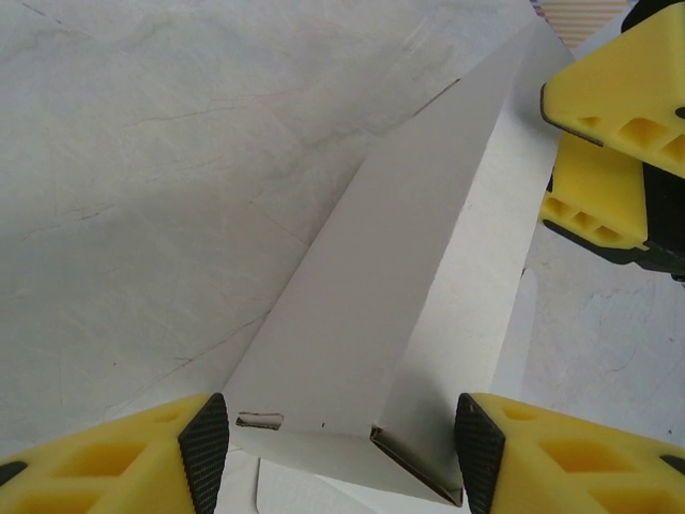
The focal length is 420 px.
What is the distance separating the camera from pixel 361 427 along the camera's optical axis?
0.092 meters

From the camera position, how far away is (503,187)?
13.3 cm

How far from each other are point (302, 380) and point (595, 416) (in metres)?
0.308

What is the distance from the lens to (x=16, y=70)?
0.196 m

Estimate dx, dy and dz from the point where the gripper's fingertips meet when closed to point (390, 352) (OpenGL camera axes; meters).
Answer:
(0.012, 0.012, -0.010)

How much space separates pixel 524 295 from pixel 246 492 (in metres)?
0.256

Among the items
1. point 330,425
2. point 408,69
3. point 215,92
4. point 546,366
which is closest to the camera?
point 330,425

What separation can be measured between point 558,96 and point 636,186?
2.41 inches

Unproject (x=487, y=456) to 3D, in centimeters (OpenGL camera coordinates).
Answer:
(2.7, -3.6, -7.5)

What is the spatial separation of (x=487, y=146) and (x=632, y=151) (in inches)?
1.74

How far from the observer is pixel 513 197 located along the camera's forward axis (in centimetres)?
13.4

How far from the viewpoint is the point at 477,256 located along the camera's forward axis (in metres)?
0.118

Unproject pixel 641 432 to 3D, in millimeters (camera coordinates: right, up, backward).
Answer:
(262, -149, -358)

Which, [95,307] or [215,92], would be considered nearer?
[95,307]

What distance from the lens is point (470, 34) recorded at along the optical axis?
44.7 cm

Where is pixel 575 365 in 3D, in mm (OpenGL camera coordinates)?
(195, -88, -340)

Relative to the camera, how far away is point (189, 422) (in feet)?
0.247

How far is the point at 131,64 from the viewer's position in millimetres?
228

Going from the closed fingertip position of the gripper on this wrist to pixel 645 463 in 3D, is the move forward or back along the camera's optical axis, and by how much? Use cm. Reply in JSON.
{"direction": "back", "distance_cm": 3.1}

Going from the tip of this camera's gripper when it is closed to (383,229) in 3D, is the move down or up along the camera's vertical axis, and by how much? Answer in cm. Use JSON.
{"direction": "up", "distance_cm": 4.6}

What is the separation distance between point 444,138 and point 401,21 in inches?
10.65

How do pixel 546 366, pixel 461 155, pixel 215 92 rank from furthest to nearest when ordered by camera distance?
pixel 546 366 → pixel 215 92 → pixel 461 155

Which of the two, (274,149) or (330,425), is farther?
(274,149)

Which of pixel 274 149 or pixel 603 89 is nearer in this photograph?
pixel 603 89

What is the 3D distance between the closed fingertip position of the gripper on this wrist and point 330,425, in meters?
0.012

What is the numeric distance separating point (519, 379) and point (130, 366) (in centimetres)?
25.5

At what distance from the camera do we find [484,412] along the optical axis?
0.254 ft
